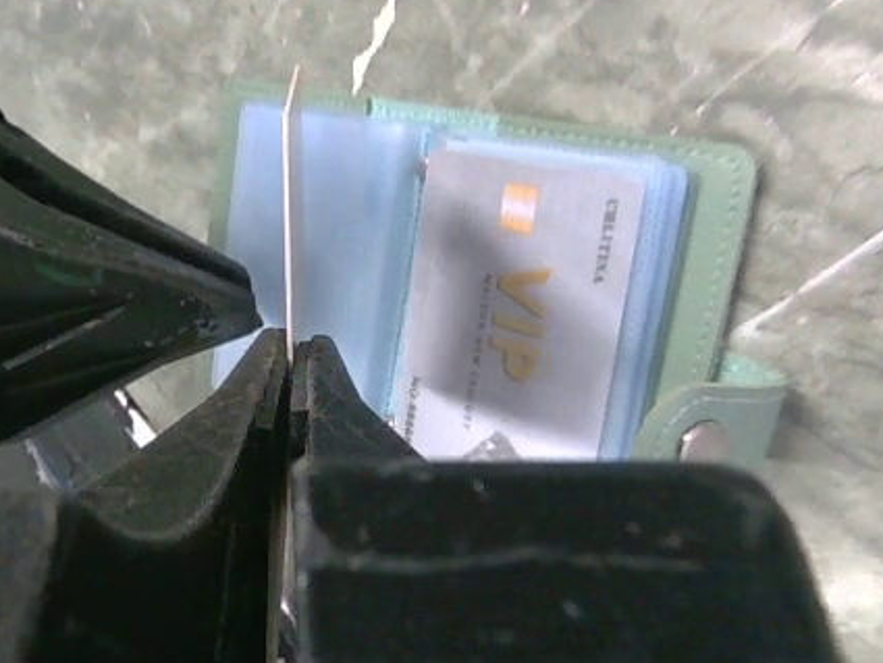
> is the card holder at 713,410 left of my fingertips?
no
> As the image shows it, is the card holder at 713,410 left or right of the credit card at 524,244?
right
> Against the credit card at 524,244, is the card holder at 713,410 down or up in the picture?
down
